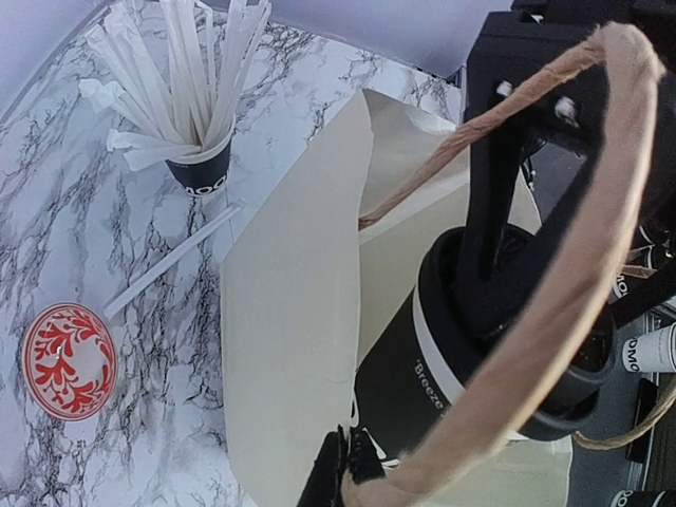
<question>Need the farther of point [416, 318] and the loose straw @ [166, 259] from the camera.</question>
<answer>loose straw @ [166, 259]</answer>
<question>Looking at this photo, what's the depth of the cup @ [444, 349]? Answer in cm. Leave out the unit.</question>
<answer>10</answer>
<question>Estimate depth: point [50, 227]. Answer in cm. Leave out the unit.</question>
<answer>34</answer>
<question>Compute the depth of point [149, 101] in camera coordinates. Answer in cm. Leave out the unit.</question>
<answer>25</answer>
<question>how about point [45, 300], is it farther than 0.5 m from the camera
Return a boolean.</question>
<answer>False</answer>
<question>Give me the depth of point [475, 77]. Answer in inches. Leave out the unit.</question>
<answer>3</answer>
